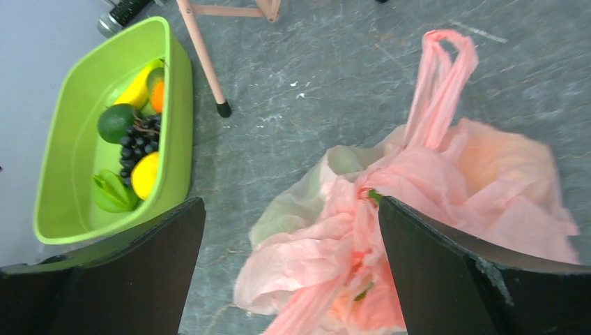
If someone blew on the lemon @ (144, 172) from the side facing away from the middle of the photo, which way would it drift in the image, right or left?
right

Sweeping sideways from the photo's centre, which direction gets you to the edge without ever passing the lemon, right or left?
right

